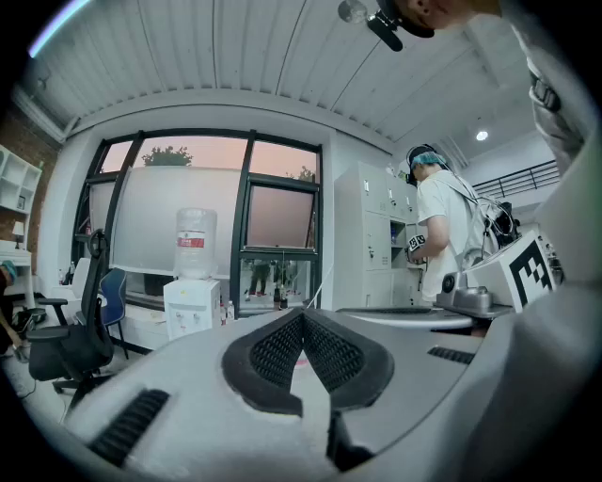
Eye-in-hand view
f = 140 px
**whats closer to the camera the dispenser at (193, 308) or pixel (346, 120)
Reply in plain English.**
Measured from the camera, the closer of the dispenser at (193, 308) and pixel (346, 120) is the dispenser at (193, 308).

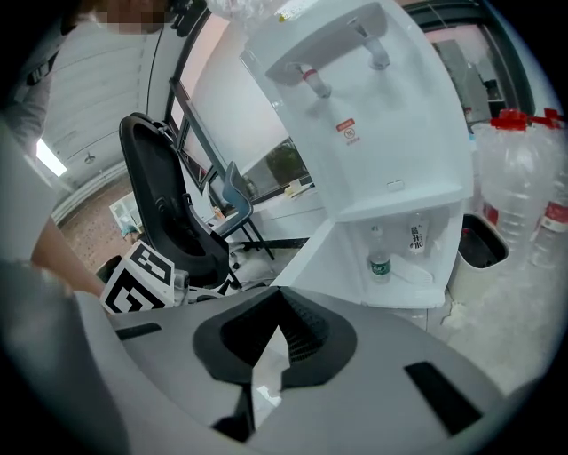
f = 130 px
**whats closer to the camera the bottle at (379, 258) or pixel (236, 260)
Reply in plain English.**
Measured from the camera, the closer of the bottle at (379, 258) and pixel (236, 260) is the bottle at (379, 258).

